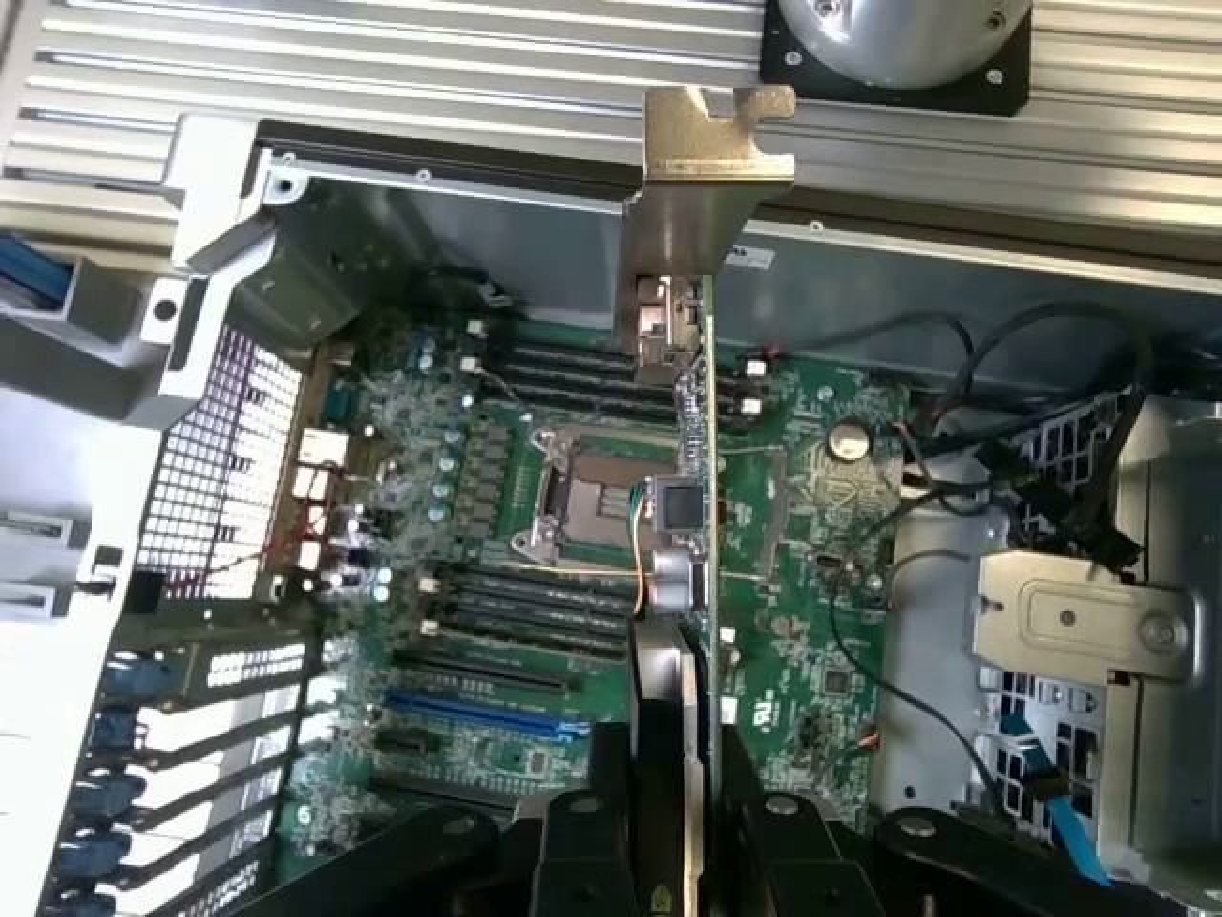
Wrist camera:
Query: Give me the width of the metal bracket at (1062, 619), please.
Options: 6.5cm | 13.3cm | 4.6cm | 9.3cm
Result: 4.6cm
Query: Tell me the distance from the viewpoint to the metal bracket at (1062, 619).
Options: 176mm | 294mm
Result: 294mm
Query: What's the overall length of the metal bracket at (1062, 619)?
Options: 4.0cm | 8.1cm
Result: 8.1cm
